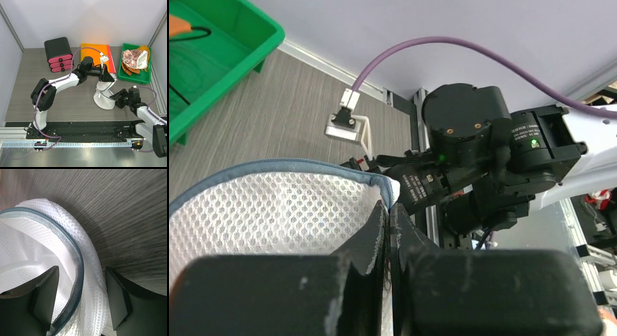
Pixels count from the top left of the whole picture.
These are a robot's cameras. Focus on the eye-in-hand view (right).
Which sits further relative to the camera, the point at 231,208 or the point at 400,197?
the point at 400,197

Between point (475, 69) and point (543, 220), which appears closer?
point (475, 69)

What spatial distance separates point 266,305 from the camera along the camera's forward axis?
0.030 metres

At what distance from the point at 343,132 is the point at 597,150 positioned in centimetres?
25.1

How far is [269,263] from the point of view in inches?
1.29

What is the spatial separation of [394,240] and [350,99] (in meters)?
0.231

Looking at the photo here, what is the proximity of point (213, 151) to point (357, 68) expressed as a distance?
35.7cm

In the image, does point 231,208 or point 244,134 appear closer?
point 231,208

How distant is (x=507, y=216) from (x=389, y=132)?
242 millimetres

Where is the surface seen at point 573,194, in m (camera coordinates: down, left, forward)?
(0.035, -0.237, 0.365)

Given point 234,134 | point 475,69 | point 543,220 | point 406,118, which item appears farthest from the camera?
point 543,220

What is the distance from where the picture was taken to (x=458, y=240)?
470mm

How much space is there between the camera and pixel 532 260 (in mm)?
33

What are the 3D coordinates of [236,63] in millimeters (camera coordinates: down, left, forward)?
(-141, 211, 382)

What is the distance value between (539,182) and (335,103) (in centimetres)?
33.0

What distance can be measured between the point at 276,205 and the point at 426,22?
484 millimetres

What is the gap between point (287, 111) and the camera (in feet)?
1.320

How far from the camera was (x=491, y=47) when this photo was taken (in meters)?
0.563

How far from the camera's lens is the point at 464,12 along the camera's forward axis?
50.4 cm

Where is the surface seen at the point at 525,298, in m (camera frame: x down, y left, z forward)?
(0.014, -0.014, 0.030)

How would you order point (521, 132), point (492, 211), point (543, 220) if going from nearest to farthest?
point (521, 132) → point (492, 211) → point (543, 220)

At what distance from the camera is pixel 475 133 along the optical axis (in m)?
0.218

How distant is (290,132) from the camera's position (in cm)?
39.1
